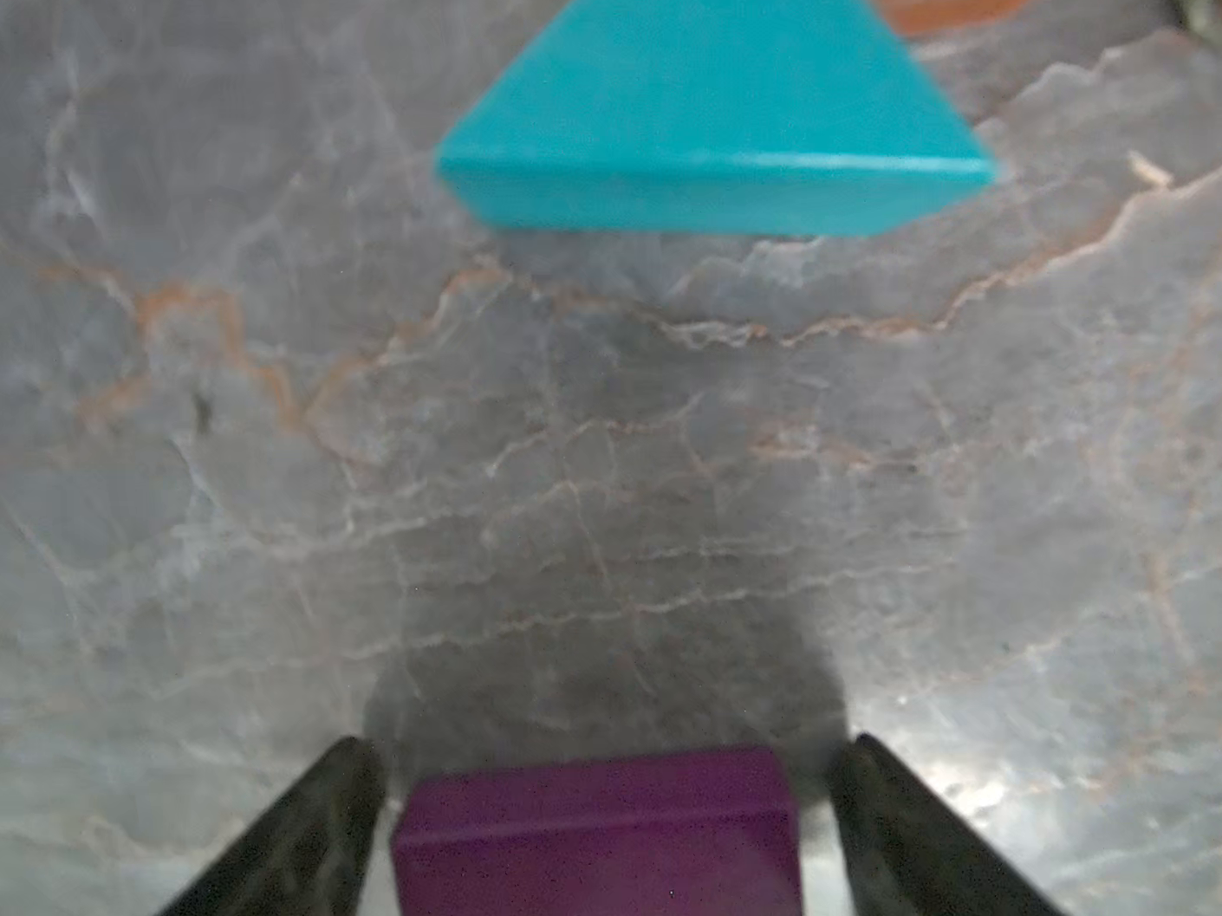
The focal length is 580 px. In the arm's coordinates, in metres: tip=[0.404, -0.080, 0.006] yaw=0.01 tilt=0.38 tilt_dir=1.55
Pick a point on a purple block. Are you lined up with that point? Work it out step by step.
Purple block: at (594, 842)
Going straight down, the gripper lands at: (601, 762)
Gap right in the picture: about -0.002 m
Gap up in the picture: about -0.003 m
Picture right, in the arm's axes = (cos(yaw), sin(yaw)) = (cos(0.01), sin(0.01)) = (1.000, 0.010)
Picture up, in the arm's axes = (-sin(yaw), cos(yaw)) = (-0.010, 1.000)
Move = gap right * picture right + gap up * picture up = -0.002 * (1.000, 0.010) + (-0.003) * (-0.010, 1.000) = (-0.002, -0.003) m
Goal = tip + move = (0.404, -0.080) + (-0.002, -0.003) = (0.402, -0.083) m
Length of the move = sqrt((-0.002)^2 + (-0.003)^2) = 0.004 m
Lined up (within 0.02 m)? 0.004 < 0.02, so yes
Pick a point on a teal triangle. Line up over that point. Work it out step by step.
Teal triangle: at (711, 87)
Going straight down, the gripper lands at: (601, 762)
Gap right in the picture: about 0.010 m
Gap up in the picture: about 0.086 m
Picture right, in the arm's axes = (cos(yaw), sin(yaw)) = (cos(0.01), sin(0.01)) = (1.000, 0.010)
Picture up, in the arm's axes = (-sin(yaw), cos(yaw)) = (-0.010, 1.000)
Move = gap right * picture right + gap up * picture up = 0.010 * (1.000, 0.010) + 0.086 * (-0.010, 1.000) = (0.009, 0.086) m
Goal = tip + move = (0.404, -0.080) + (0.009, 0.086) = (0.413, 0.006) m
Length of the move = sqrt(0.009^2 + 0.086^2) = 0.086 m
Lined up already (within 0.02 m)? 0.086 >= 0.02, so no
